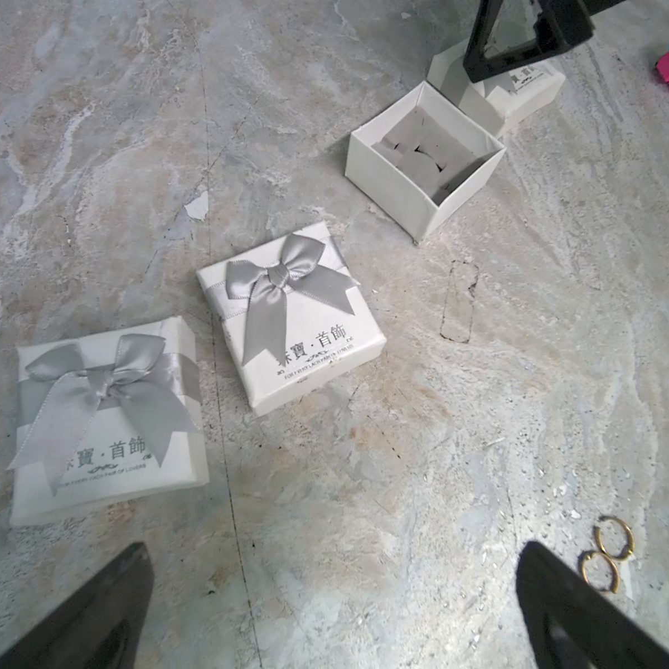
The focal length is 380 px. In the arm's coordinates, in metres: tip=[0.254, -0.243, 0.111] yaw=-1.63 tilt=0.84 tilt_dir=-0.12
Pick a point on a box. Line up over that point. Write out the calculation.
Box: at (421, 137)
Going straight down, the gripper lands at: (321, 523)
Gap right in the picture ≈ 0.068 m
Gap up in the picture ≈ 0.229 m
Picture right, in the arm's axes = (cos(yaw), sin(yaw)) = (cos(-1.63), sin(-1.63)) = (-0.059, -0.998)
Picture up, in the arm's axes = (-sin(yaw), cos(yaw)) = (0.998, -0.059)
Move = gap right × picture right + gap up × picture up = 0.068 × (-0.059, -0.998) + 0.229 × (0.998, -0.059) = (0.225, -0.081) m
New position = tip + move = (0.254, -0.243) + (0.225, -0.081) = (0.479, -0.324) m
Distance to move = √(0.225² + (-0.081)²) = 0.239 m
Already lined up (within 0.02 m)? 0.239 ≥ 0.02, so no
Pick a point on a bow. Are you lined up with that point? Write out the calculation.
Bow: at (127, 384)
Going straight down, the gripper lands at: (321, 523)
Gap right in the picture ≈ -0.087 m
Gap up in the picture ≈ 0.056 m
Picture right, in the arm's axes = (cos(yaw), sin(yaw)) = (cos(-1.63), sin(-1.63)) = (-0.059, -0.998)
Picture up, in the arm's axes = (-sin(yaw), cos(yaw)) = (0.998, -0.059)
Move = gap right × picture right + gap up × picture up = -0.087 × (-0.059, -0.998) + 0.056 × (0.998, -0.059) = (0.061, 0.084) m
New position = tip + move = (0.254, -0.243) + (0.061, 0.084) = (0.315, -0.159) m
Distance to move = √(0.061² + 0.084²) = 0.104 m
Lined up (within 0.02 m)? 0.104 ≥ 0.02, so no
